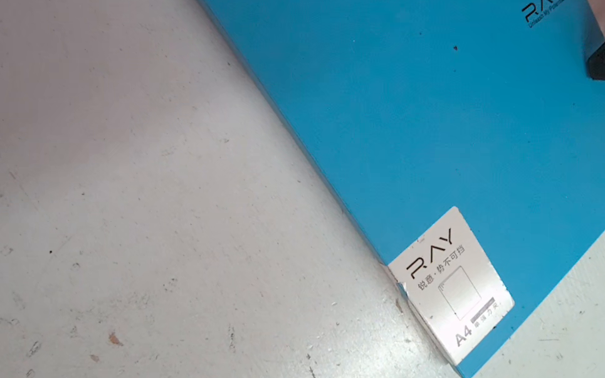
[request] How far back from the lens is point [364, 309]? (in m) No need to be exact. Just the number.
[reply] 0.27
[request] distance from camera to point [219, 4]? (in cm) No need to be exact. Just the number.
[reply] 24
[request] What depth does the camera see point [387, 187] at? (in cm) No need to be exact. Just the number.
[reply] 25
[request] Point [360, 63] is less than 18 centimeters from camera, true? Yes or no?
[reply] No
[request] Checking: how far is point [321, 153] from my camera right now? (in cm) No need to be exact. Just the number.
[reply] 25
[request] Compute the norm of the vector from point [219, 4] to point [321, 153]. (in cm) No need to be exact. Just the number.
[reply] 9
